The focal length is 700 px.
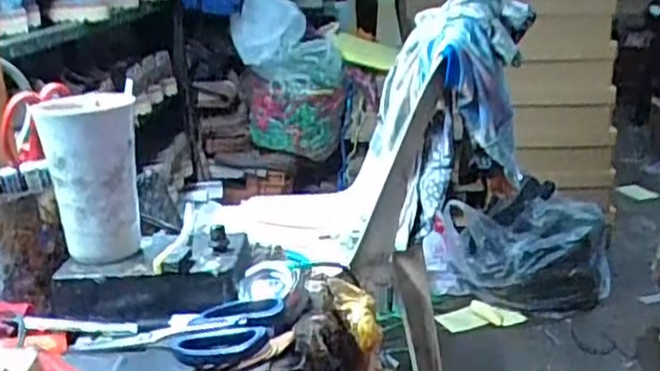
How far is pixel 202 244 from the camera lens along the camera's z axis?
2.028ft

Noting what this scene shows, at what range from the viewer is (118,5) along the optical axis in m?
1.516

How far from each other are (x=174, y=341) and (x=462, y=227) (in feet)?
4.528

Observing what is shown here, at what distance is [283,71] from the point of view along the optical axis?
1.905m

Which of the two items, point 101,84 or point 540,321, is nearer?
point 101,84

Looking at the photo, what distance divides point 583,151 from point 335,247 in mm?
1028

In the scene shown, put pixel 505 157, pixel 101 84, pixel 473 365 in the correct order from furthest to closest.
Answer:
pixel 473 365, pixel 101 84, pixel 505 157

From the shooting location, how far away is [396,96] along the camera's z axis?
1.109m

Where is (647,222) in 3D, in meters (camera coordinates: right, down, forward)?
(1.000, 0.117, 2.198)

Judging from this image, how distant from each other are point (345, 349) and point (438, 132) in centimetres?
51.6

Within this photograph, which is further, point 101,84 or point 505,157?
point 101,84

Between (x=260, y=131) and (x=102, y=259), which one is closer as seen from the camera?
(x=102, y=259)

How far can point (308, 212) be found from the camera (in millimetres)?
1271

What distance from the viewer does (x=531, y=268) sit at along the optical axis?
5.518 feet

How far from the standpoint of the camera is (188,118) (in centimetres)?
182.8

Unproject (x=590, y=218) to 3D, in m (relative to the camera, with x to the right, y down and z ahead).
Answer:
(0.655, 0.084, 1.752)

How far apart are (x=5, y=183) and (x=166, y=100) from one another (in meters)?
1.135

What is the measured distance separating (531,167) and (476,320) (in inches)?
18.88

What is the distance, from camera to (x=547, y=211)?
1759 mm

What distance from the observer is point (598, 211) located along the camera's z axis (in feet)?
5.857

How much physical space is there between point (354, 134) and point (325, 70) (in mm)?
197

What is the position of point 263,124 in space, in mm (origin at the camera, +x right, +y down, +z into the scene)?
(-183, -168, 1925)

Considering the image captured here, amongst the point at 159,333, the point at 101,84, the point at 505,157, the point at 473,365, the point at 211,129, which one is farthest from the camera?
the point at 211,129
